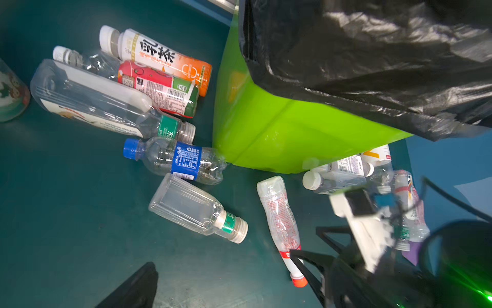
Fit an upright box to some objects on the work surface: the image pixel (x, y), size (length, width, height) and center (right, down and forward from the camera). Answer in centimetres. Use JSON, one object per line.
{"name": "clear plastic bottle", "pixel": [64, 90], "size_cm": [19.6, 6.2, 7.3], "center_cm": [-18.5, -5.4, 27.7]}
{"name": "clear plastic bottle", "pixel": [176, 200], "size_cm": [15.4, 5.3, 6.1], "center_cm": [-7.0, 9.5, 27.8]}
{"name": "clear plastic bottle", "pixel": [162, 155], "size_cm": [15.2, 5.1, 6.0], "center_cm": [-11.6, 1.5, 28.9]}

